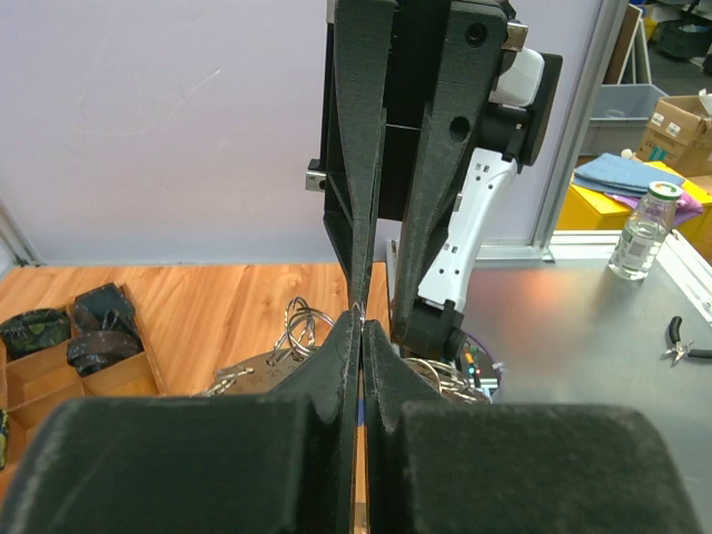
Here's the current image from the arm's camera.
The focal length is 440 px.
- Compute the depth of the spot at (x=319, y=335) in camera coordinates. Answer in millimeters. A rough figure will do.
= 680
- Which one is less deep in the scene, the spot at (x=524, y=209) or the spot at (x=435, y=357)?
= spot at (x=435, y=357)
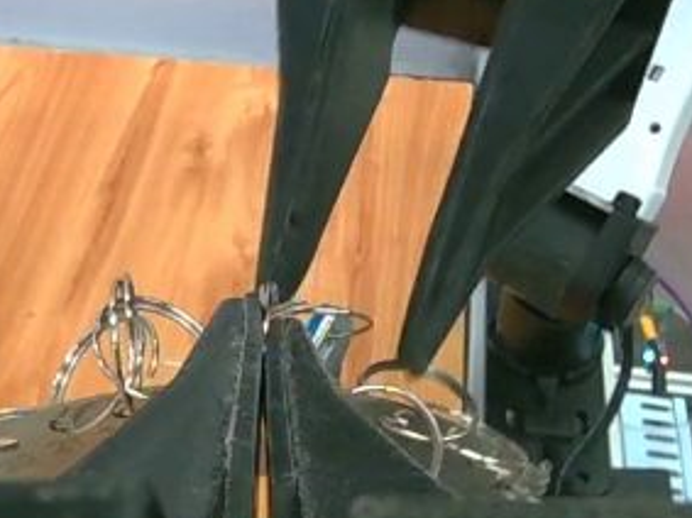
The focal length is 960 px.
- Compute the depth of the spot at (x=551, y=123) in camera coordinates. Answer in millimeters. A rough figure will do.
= 178
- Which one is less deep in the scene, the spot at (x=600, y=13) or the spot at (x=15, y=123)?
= spot at (x=600, y=13)
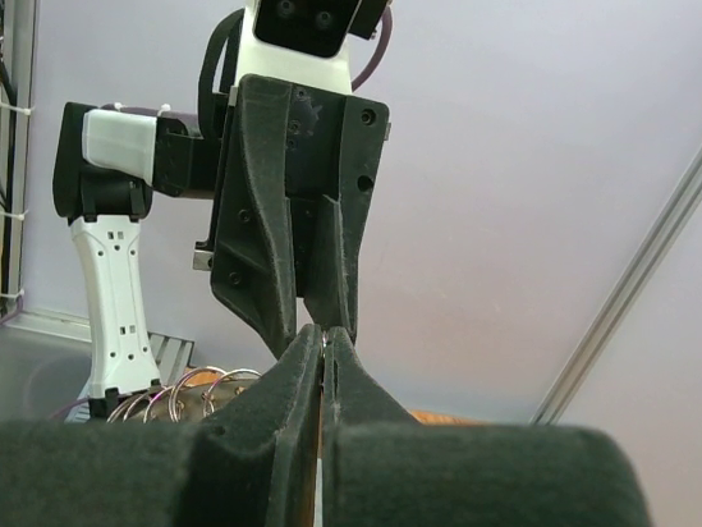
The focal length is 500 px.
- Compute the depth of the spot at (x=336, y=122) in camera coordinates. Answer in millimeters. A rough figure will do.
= 227
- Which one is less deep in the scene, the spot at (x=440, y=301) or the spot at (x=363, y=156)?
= spot at (x=363, y=156)
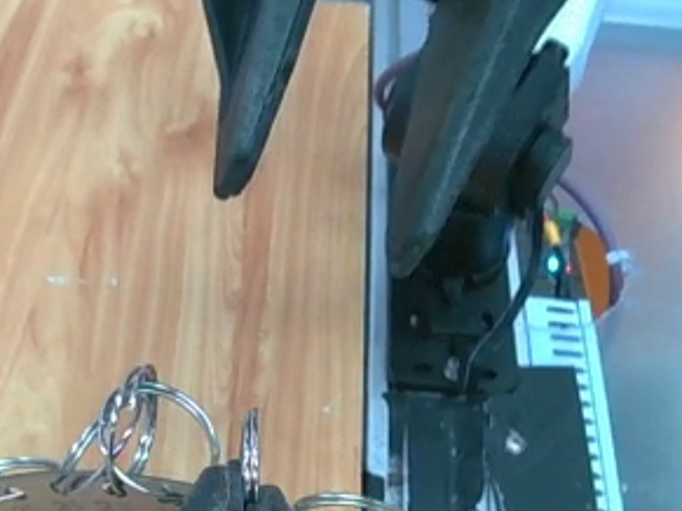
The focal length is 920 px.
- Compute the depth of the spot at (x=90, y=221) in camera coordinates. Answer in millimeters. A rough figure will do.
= 554
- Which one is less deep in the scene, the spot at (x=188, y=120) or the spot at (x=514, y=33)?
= spot at (x=514, y=33)
